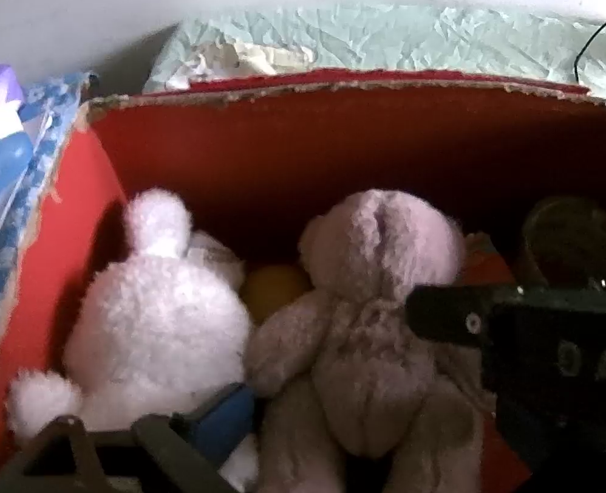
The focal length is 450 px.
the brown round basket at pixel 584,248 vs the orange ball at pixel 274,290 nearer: orange ball
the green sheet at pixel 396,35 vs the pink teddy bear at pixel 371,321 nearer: pink teddy bear
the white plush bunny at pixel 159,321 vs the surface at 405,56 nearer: white plush bunny at pixel 159,321
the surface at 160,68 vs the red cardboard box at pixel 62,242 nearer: red cardboard box at pixel 62,242
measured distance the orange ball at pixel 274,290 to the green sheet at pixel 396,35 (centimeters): 38.2
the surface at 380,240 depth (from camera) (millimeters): 159
